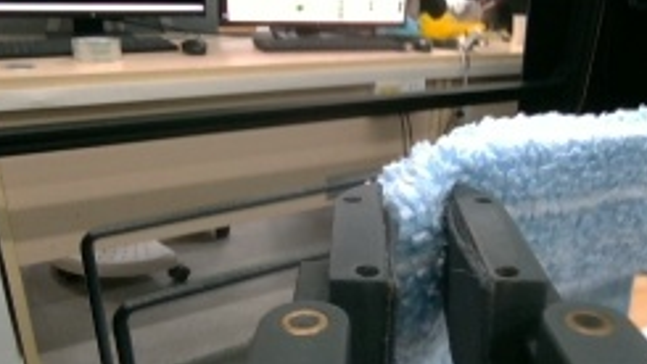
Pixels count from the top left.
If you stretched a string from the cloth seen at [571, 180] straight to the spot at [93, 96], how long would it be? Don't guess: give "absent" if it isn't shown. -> Best guess: 1.21 m.
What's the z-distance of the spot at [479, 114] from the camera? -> The depth is 1.75 m.
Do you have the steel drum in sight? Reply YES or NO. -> NO
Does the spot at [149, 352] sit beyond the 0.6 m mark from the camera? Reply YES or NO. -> YES
